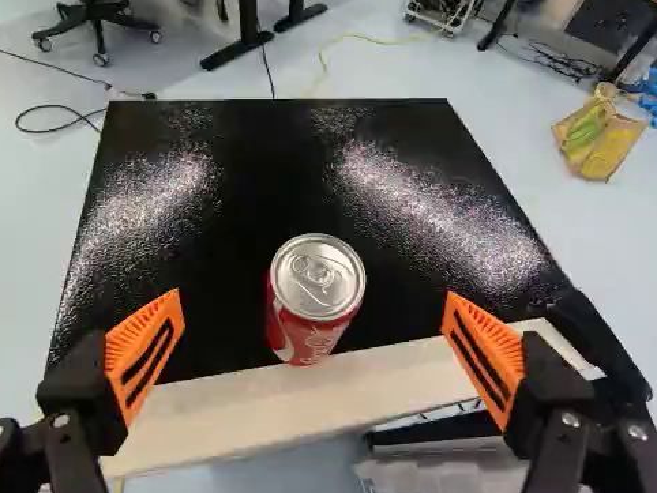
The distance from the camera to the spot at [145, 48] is 1770 mm.
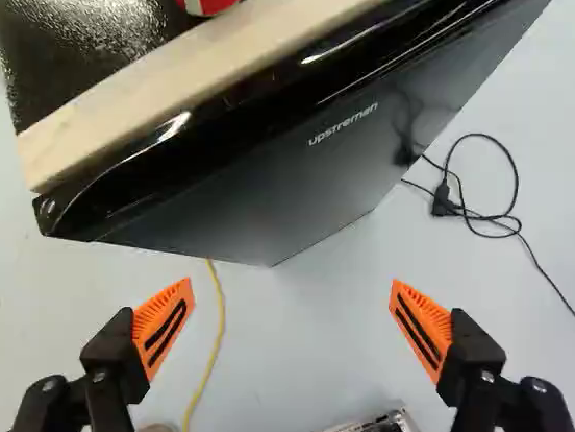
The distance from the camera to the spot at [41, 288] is 995 mm.
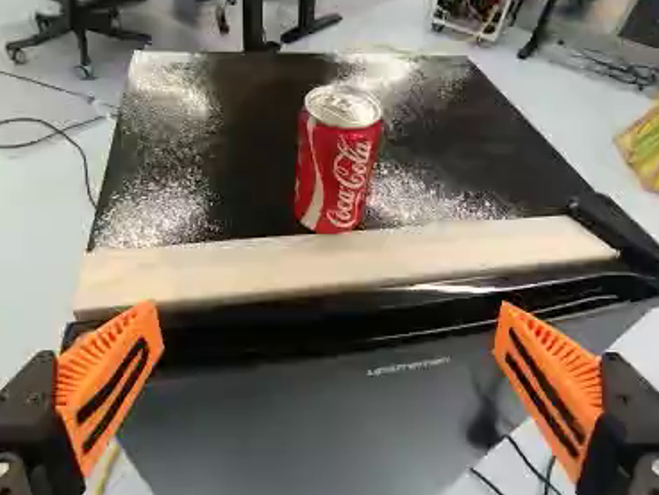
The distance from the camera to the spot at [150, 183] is 370 mm.
